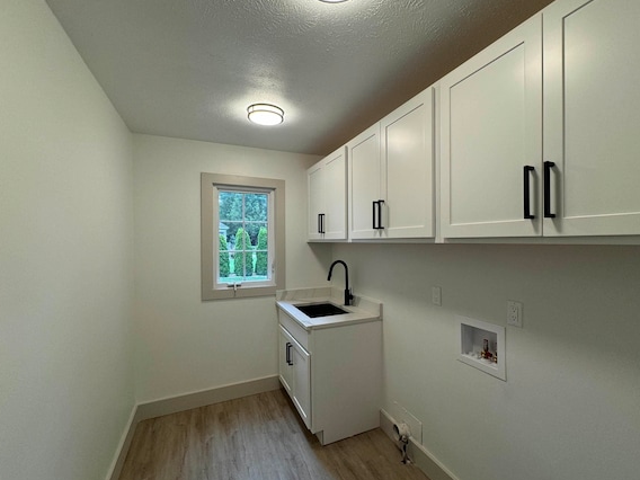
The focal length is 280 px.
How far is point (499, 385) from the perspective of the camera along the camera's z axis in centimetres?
131

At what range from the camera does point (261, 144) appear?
2.75 m

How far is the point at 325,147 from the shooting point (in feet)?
9.28

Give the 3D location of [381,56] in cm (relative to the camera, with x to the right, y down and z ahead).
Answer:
(31, -90, 138)

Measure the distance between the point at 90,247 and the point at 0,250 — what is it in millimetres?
767

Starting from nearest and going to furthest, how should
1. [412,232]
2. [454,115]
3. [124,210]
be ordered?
1. [454,115]
2. [412,232]
3. [124,210]

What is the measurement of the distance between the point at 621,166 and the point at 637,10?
0.38 m

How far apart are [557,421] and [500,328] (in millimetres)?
397

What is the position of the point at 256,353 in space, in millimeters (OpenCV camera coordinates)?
(-615, 1126, 2811)

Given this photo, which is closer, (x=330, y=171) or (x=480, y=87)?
(x=480, y=87)

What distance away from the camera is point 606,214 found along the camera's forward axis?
72cm

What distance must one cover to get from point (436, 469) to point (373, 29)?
2365 millimetres

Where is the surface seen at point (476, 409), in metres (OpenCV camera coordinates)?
(0.83, 0.90, 1.43)

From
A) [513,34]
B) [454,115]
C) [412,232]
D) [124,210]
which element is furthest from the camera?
[124,210]

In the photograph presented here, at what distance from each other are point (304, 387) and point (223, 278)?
131 cm

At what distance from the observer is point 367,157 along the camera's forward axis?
187cm

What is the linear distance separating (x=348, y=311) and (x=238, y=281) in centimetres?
116

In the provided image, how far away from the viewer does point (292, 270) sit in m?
2.96

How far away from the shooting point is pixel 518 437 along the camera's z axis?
48.1 inches

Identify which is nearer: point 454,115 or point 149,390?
point 454,115

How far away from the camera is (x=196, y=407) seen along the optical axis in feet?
8.49

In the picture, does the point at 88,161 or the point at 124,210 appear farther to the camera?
the point at 124,210

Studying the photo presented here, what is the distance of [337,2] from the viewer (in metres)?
1.04
